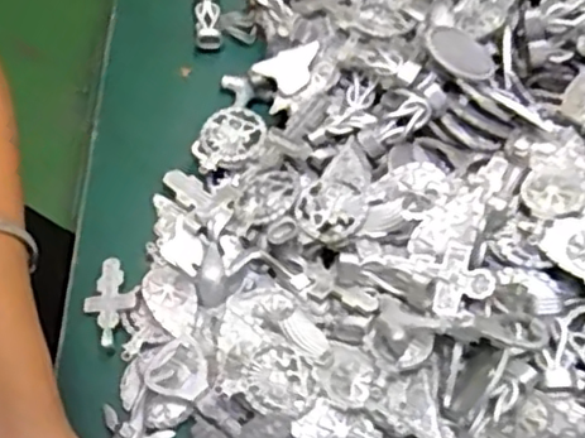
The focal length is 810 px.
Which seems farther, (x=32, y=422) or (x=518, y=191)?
(x=518, y=191)

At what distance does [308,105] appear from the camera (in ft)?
1.419

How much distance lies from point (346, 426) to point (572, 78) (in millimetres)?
231

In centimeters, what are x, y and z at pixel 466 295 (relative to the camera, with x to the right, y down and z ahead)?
(7.6, 3.4, 37.1)

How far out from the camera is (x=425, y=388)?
0.355 meters

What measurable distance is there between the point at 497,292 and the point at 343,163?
0.098 m

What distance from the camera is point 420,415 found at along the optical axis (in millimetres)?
348

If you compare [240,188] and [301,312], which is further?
[240,188]

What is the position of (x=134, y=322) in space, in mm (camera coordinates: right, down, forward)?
(-76, 50, 383)

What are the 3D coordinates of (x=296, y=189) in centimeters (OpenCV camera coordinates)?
(0.1, -1.4, 40.2)

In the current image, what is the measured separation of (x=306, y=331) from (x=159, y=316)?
7.1 centimetres

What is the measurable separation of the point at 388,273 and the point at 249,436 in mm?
98

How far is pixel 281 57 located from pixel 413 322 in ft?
0.555

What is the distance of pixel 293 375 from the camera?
357 millimetres

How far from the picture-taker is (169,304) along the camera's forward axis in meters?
0.388

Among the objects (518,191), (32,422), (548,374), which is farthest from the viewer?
(518,191)

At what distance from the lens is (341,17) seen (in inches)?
18.38

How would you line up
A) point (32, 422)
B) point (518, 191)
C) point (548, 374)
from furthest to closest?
point (518, 191), point (548, 374), point (32, 422)

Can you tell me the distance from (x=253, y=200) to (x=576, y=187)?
148 mm

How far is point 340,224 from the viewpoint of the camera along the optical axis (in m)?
0.389

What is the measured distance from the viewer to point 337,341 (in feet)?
1.217

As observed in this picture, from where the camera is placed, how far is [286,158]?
41.9 cm
